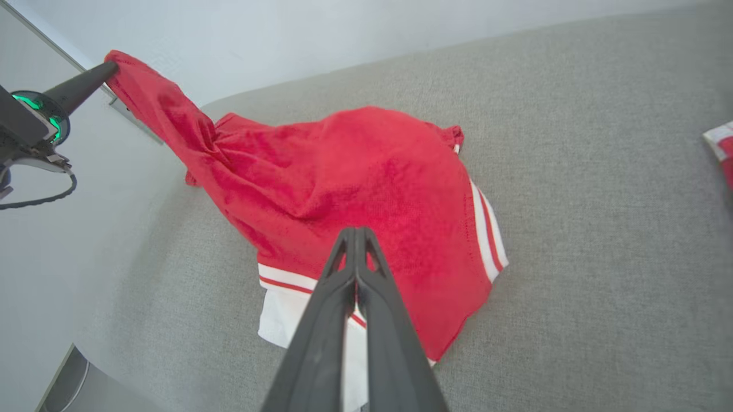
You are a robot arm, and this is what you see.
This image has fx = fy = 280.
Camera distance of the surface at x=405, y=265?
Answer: Around 7.5 in.
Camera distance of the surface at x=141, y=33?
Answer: Around 25.4 in.
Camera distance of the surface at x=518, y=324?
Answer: Around 6.6 in.
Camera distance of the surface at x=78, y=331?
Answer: Around 14.6 in.
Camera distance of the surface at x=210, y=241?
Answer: Around 12.1 in.
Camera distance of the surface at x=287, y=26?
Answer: Around 21.4 in.
